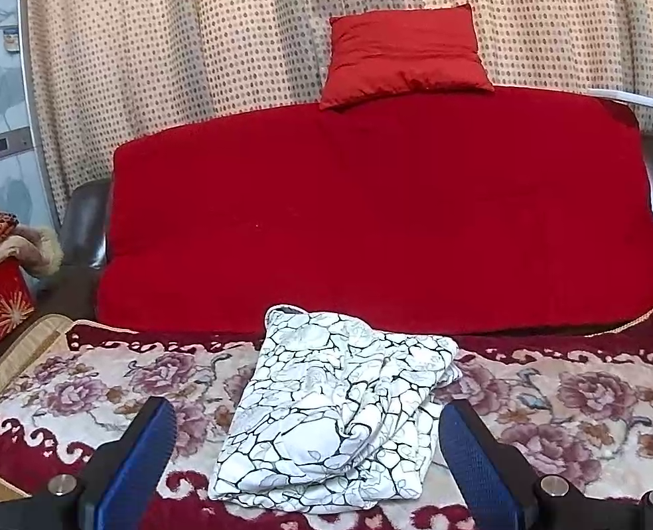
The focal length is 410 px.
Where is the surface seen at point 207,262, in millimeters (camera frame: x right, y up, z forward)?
(-264, 7, 879)

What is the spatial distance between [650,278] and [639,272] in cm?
3.1

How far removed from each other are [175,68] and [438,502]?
1243 mm

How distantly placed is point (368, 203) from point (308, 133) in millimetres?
219

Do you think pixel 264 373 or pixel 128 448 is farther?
pixel 264 373

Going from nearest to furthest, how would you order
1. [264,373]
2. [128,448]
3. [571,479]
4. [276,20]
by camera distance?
[128,448] < [571,479] < [264,373] < [276,20]

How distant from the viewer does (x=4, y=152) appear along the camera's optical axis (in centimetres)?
102.0

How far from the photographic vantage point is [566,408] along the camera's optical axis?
460 mm

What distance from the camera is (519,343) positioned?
2.089 feet

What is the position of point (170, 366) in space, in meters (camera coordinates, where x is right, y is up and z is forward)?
(-0.285, -0.185, 0.694)

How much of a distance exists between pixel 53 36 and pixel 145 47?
0.420 m

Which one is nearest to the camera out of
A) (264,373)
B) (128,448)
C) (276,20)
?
(128,448)

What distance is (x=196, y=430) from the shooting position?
0.511m

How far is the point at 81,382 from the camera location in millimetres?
656

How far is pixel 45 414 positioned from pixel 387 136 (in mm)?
865

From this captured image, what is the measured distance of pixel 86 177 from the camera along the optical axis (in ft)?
4.100

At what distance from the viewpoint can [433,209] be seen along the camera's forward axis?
0.787m

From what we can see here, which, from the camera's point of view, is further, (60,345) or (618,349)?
(60,345)

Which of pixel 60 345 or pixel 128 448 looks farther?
pixel 60 345

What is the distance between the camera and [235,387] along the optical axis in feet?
1.966

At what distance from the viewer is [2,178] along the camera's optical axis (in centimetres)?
102.5

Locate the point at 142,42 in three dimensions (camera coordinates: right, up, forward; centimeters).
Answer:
(-56.0, 70.7, 103.9)

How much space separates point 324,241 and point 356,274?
3.88 inches
